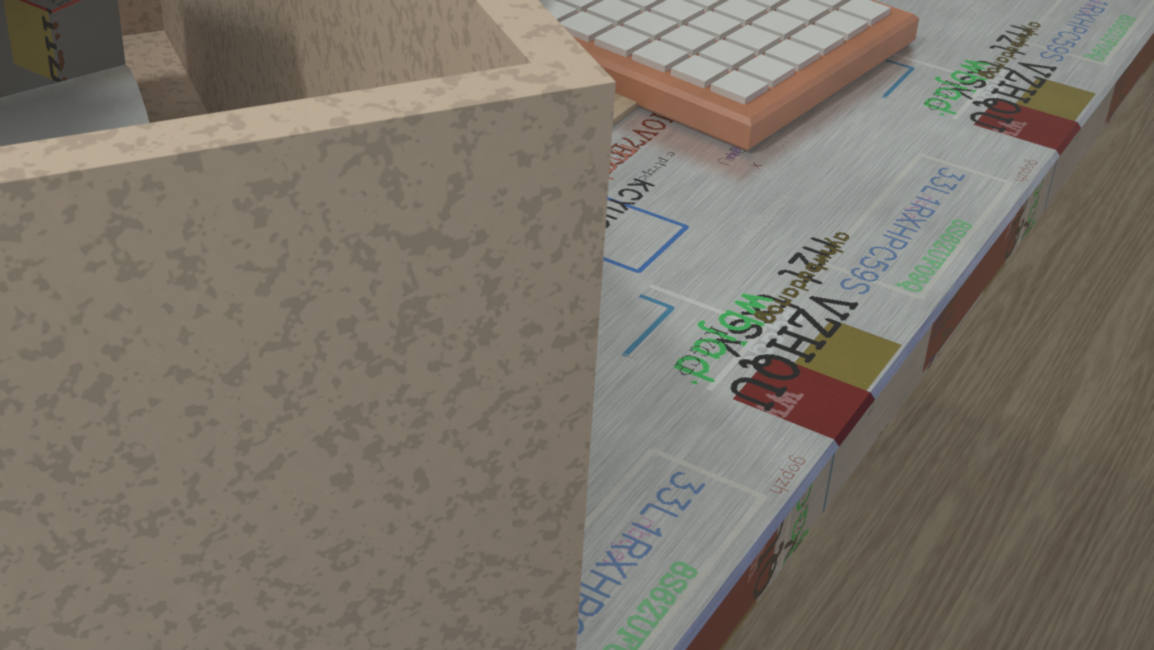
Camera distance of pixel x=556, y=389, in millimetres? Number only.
339
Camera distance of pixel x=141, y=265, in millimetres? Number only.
282
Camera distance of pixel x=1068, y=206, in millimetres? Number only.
2125
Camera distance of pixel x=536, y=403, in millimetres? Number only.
339
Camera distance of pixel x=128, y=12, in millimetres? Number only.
668
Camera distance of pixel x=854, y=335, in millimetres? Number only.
538
